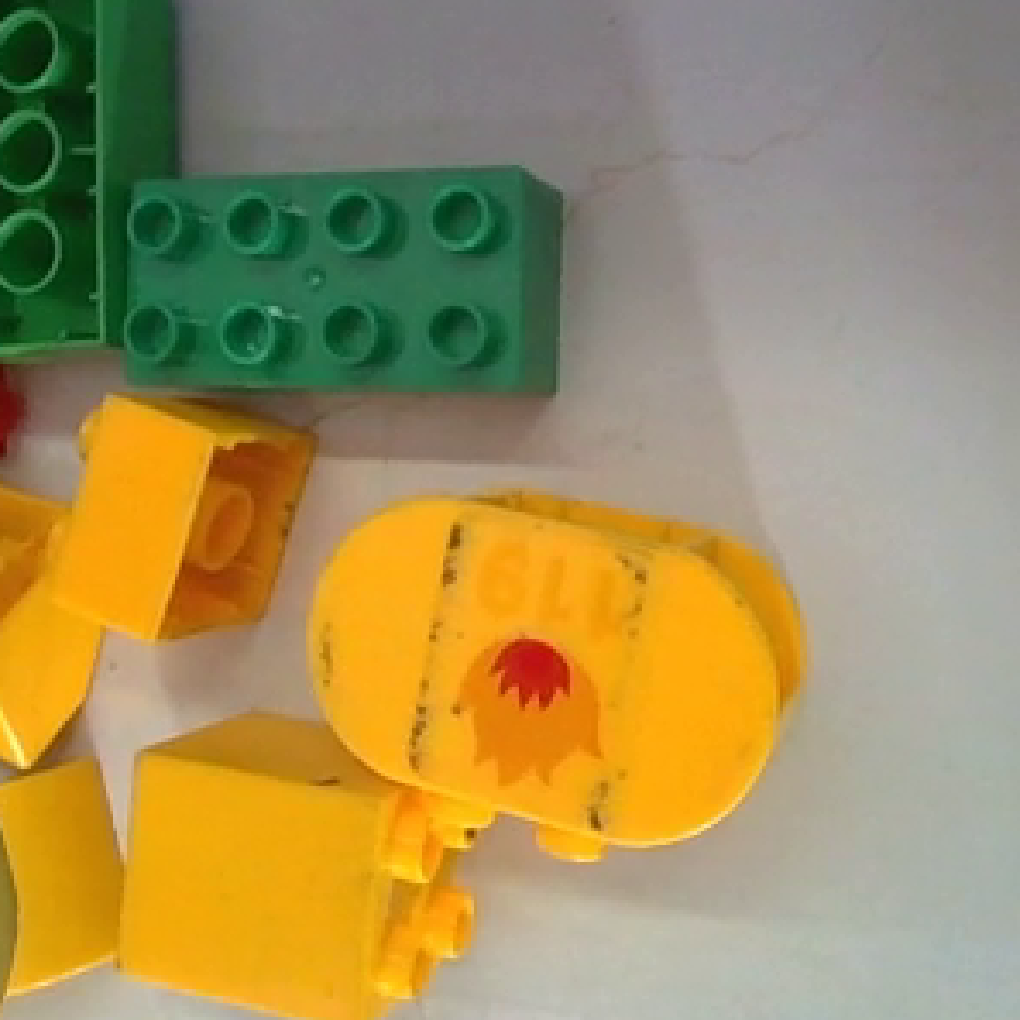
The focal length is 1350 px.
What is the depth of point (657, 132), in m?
0.201
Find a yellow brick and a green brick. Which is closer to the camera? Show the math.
Yellow brick: pixel (290, 880), depth ≈ 17.9 cm
Green brick: pixel (53, 32), depth ≈ 20.7 cm
Comparison: 17.9 < 20.7
Answer: yellow brick
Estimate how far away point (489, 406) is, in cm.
20.7
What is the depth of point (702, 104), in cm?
19.9
